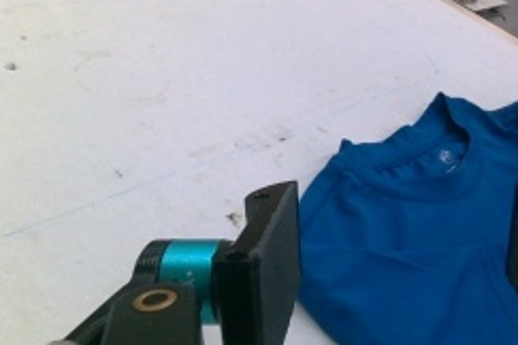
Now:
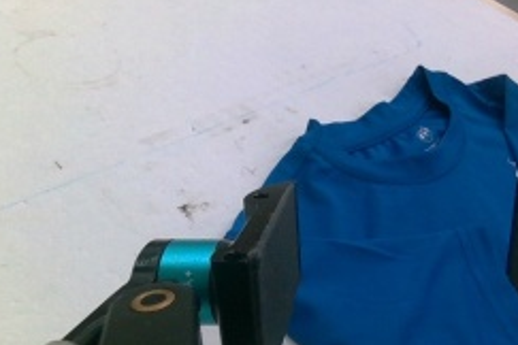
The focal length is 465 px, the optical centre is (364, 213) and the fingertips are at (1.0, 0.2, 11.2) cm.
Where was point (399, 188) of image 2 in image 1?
[424, 205]
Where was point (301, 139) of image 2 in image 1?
[335, 157]
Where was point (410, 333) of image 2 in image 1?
[438, 336]
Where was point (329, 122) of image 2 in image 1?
[359, 142]
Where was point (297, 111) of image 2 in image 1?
[328, 132]
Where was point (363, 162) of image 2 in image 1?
[390, 181]
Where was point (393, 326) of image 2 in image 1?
[422, 330]
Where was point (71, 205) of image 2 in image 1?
[132, 210]
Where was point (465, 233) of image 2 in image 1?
[486, 249]
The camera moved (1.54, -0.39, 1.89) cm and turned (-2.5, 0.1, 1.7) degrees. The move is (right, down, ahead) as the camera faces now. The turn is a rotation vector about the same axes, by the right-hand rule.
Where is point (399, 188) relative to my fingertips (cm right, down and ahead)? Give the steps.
In image 1: (424, 205)
Lens distortion: small
Without the rotation = (424, 205) rotated by (2.5, -0.1, -1.7) degrees = (423, 183)
Disparity in x = 423 − 399 = 24 px
Pixels from centre = 423 − 364 = 59 px
Depth = (focal length × move right − pixels from centre × move ahead) / disparity = (465 × 1.54 − 59 × 1.89) / 24 = (716.1 − 111.51) / 24 = 604.59 / 24 = 25.2 cm
Right of the camera = (x − centre x) × depth / focal length = (399 − 364) × 25.2 / 465 = 1.9 cm
Down from the camera = (y − centre y) × depth / focal length = (188 − 213) × 25.2 / 465 = -1.4 cm
Offset = (right, down, depth) − fingertips = (1.9, -1.4, 25.2) − (1.0, 0.2, 11.2) = (0.9, -1.6, 14.0) cm
Between the fingers? no
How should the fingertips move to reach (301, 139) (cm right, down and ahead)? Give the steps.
In image 1: (335, 157)
Lens distortion: small
Without the rotation = (335, 157) rotated by (2.5, -0.1, -1.7) degrees = (332, 137)
Disparity in x = 332 − 301 = 31 px
Pixels from centre = 332 − 364 = -32 px
Depth = (focal length × move right − pixels from centre × move ahead) / disparity = (465 × 1.54 − (-32) × 1.89) / 31 = (716.1 − (-60.48)) / 31 = 776.58 / 31 = 25.1 cm
Right of the camera = (x − centre x) × depth / focal length = (301 − 364) × 25.1 / 465 = -3.4 cm
Down from the camera = (y − centre y) × depth / focal length = (139 − 213) × 25.1 / 465 = -4.0 cm
Offset = (right, down, depth) − fingertips = (-3.4, -4.0, 25.1) − (1.0, 0.2, 11.2) = (-4.4, -4.2, 13.9) cm
Between the fingers? no
